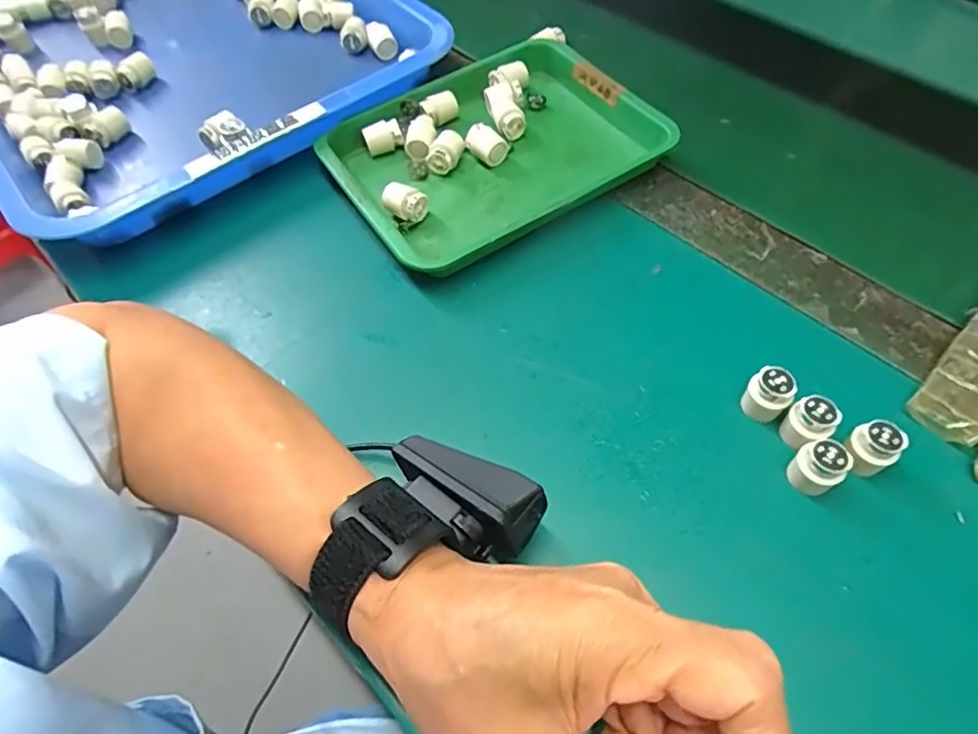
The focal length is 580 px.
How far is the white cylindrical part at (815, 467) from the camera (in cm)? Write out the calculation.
Opposite edges: (786, 467), (852, 467)
Physical span ~ 3.2 cm
Span in the image = 852 - 786 = 66 px
Distance from the camera = focal length * physical span / span in the image = 580 * 3.2 / 66 = 28.1 cm
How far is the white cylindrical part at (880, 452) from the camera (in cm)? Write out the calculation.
Opposite edges: (844, 442), (909, 442)
Physical span ~ 3.1 cm
Span in the image = 909 - 844 = 65 px
Distance from the camera = focal length * physical span / span in the image = 580 * 3.1 / 65 = 27.7 cm
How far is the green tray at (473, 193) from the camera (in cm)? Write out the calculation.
Opposite edges: (368, 224), (625, 87)
Physical span ~ 20.7 cm
Span in the image = sqrt((625 - 368)**2 + (224 - 87)**2) = 291 px
Distance from the camera = focal length * physical span / span in the image = 580 * 20.7 / 291 = 41.3 cm
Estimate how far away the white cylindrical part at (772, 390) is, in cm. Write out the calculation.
Opposite edges: (745, 414), (790, 372)
Physical span ~ 3.2 cm
Span in the image = sqrt((790 - 745)**2 + (414 - 372)**2) = 62 px
Distance from the camera = focal length * physical span / span in the image = 580 * 3.2 / 62 = 29.9 cm
